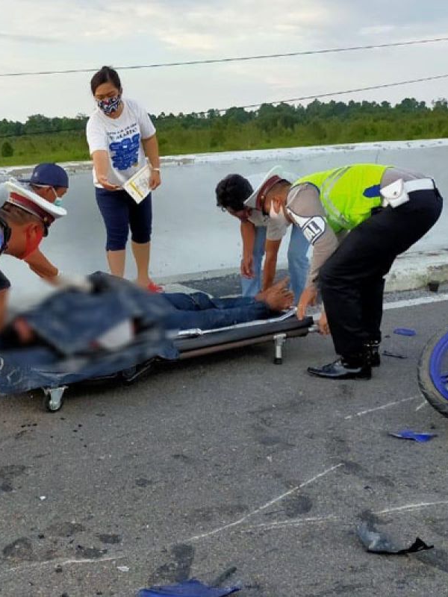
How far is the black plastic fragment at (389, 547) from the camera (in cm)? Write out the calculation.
Endpoints: (355, 529), (432, 549)
True size ≈ 31.1 cm
Size in the image = √((432 - 355)² + (549 - 529)²) = 80 px
Focal length ≈ 850 px
Distance = focal length × true size / size in the image = 850 × 31.1 / 80 = 330.4 cm
